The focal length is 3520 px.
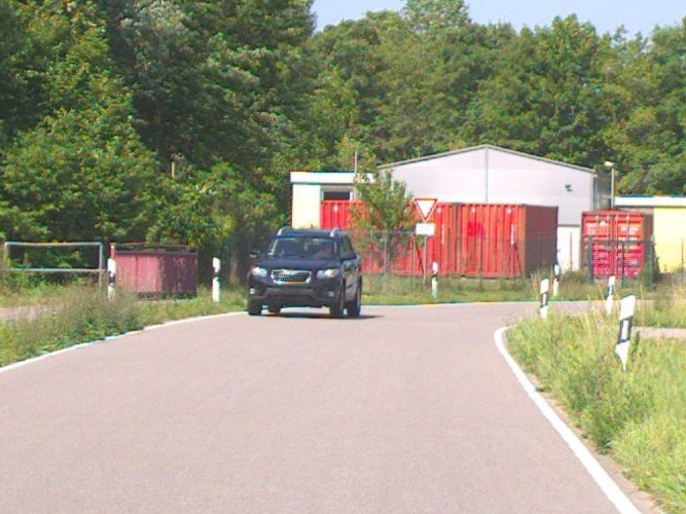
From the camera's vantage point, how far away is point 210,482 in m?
21.4

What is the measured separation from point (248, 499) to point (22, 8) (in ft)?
198

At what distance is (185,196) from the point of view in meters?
79.5

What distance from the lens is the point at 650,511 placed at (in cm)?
2010

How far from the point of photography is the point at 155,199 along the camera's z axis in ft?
257

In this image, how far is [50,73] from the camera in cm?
7855

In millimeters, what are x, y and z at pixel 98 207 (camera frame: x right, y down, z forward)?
(-5391, -1088, 77909)

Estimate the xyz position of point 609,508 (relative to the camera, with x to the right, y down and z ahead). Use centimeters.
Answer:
(154, 145, 2035)

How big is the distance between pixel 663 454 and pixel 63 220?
53895 millimetres

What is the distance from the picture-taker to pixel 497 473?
2306 centimetres

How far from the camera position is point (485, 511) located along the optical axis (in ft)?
64.6

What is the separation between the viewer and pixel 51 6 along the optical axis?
7971cm

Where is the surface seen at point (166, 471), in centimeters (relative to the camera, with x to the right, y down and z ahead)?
(-112, 134, 2226)

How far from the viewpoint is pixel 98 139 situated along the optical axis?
7765cm
